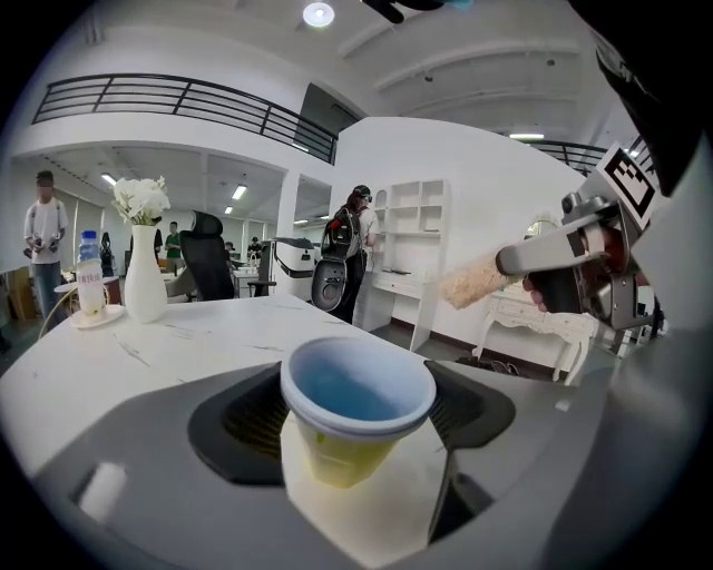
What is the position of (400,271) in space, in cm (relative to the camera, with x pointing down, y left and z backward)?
(-14.6, -61.2, -222.0)

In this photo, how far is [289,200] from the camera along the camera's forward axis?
266.4cm

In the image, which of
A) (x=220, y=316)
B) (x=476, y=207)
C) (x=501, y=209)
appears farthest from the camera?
(x=476, y=207)

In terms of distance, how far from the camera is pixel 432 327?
6.556ft

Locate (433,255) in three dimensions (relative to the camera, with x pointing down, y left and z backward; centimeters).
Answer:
(-32.3, -96.1, -192.9)

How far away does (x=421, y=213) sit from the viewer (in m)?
1.858

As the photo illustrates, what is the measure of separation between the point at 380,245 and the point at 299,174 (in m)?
2.033

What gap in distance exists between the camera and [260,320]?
0.349 m

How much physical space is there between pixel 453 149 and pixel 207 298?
294.0 centimetres

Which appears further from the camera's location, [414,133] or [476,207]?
[414,133]

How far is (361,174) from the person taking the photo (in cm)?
266.0

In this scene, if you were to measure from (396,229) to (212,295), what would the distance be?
2.135 m

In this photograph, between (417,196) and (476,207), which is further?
(417,196)

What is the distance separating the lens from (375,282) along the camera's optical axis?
1826 millimetres

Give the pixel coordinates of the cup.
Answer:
[354, 393]

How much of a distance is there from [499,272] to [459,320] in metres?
2.032

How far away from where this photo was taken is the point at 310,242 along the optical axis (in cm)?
220.0

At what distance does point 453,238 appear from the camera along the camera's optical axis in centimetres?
178.3
